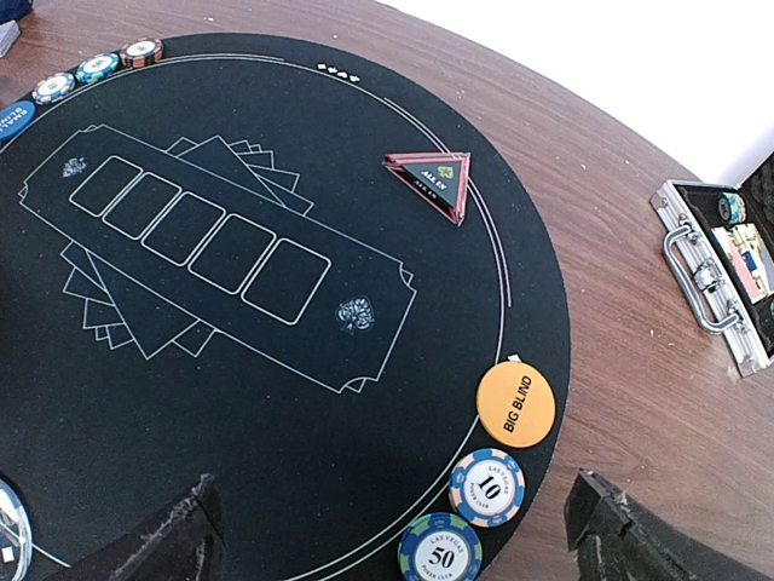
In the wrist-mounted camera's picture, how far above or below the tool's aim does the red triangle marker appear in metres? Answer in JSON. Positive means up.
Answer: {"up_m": 0.047}
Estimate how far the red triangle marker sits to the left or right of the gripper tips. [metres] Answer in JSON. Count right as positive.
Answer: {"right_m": 0.028}
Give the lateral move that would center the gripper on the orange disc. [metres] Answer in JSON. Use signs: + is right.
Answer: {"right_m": 0.064}
